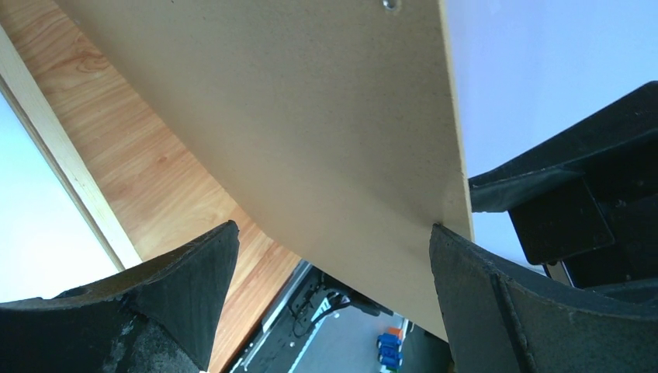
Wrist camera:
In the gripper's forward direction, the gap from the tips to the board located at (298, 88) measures 0.03m.
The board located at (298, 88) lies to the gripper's left.
